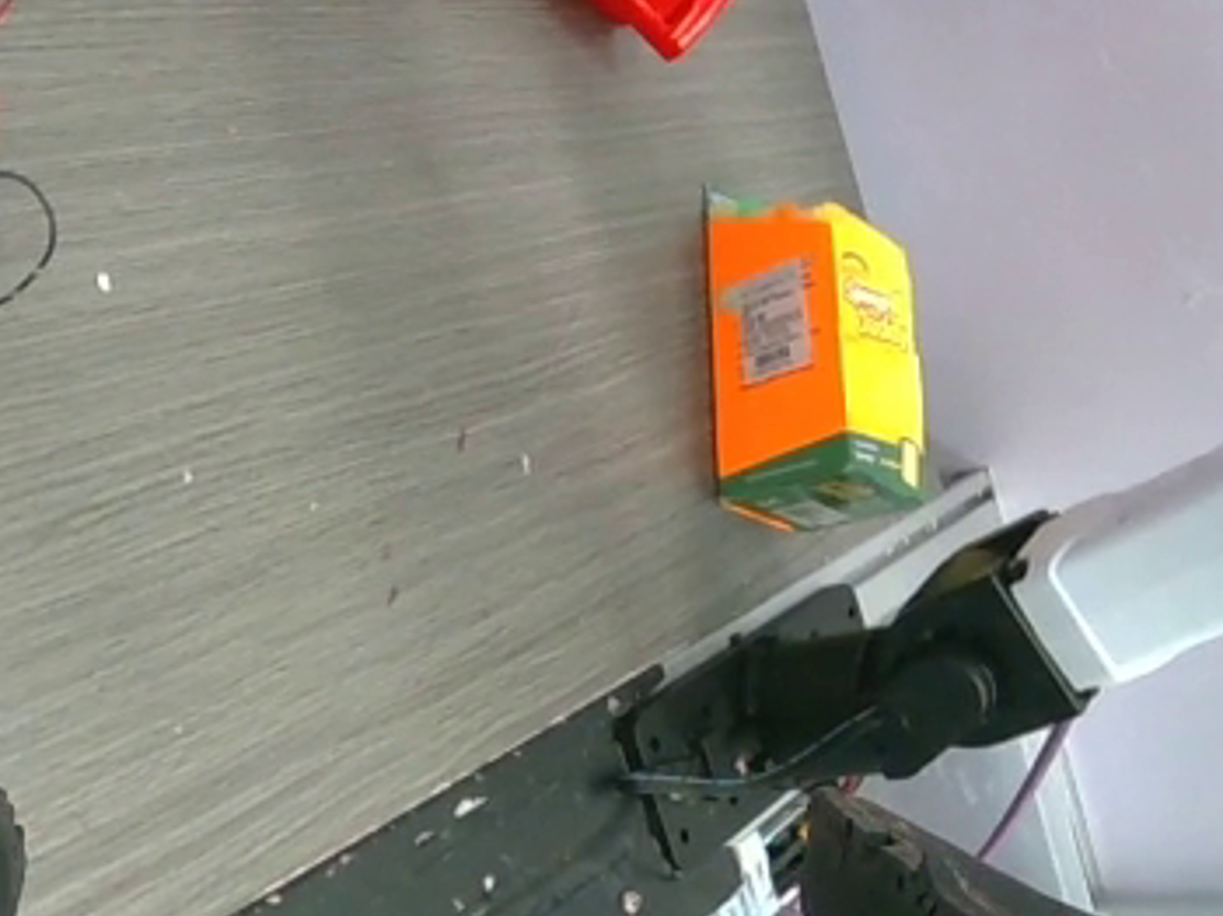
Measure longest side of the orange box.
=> From one end to the other, the orange box is roughly 142 mm.
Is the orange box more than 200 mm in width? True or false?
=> False
